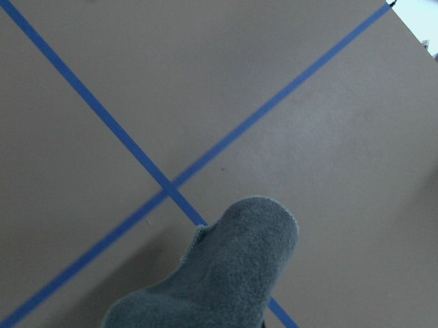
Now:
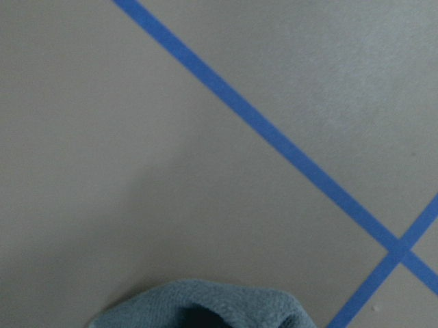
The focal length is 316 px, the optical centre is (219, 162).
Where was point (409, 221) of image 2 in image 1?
[178, 171]
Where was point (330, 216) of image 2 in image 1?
[128, 160]
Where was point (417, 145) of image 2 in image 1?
[190, 128]
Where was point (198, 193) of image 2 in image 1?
[42, 132]
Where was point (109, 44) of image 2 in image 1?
[4, 36]
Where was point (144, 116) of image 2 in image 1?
[17, 80]
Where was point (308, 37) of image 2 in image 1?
[131, 57]
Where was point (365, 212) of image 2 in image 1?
[151, 161]
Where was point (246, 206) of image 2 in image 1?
[73, 145]
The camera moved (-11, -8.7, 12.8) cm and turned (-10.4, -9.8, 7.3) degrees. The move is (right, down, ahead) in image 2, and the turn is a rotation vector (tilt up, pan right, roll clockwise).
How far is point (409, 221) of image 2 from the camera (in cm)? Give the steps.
In image 1: (178, 171)
Lens distortion: small
Corrected for the turn = (178, 171) rotated by (10.4, 9.8, -7.3) degrees = (230, 115)
Disparity in x = 230 - 409 = -179 px
Pixels from centre = 230 - 219 = 11 px
Depth = (focal length * move right - pixels from centre * move ahead) / disparity = (316 * (-11) - 11 * 12.8) / (-179) = (-3476 - 140.8) / (-179) = -3616.8 / (-179) = 20.2 cm
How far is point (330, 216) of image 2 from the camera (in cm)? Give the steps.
In image 1: (128, 160)
Lens distortion: small
Corrected for the turn = (128, 160) rotated by (10.4, 9.8, -7.3) degrees = (180, 111)
Disparity in x = 180 - 330 = -150 px
Pixels from centre = 180 - 219 = -39 px
Depth = (focal length * move right - pixels from centre * move ahead) / disparity = (316 * (-11) - (-39) * 12.8) / (-150) = (-3476 - (-499.2)) / (-150) = -2976.8 / (-150) = 19.8 cm
